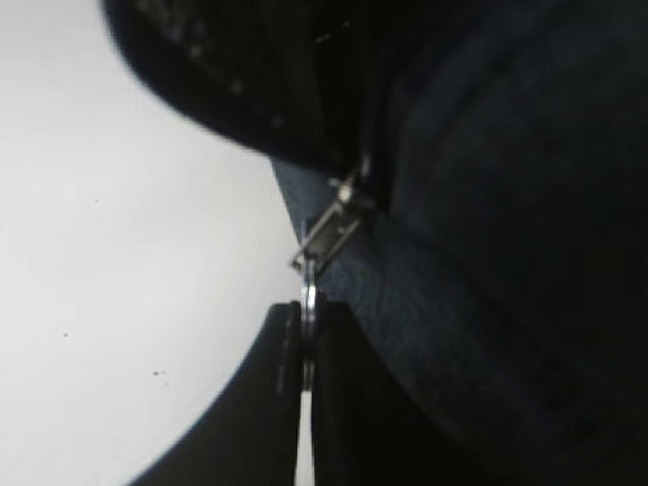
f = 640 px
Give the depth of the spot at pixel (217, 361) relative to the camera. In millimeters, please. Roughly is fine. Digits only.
180
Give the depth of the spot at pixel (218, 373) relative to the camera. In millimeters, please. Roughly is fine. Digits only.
178
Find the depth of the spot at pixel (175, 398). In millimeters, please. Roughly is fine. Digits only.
174
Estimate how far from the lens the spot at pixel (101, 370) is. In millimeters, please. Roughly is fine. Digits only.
180
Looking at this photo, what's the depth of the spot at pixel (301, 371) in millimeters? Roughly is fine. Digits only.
100
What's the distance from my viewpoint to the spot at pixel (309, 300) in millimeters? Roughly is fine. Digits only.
117
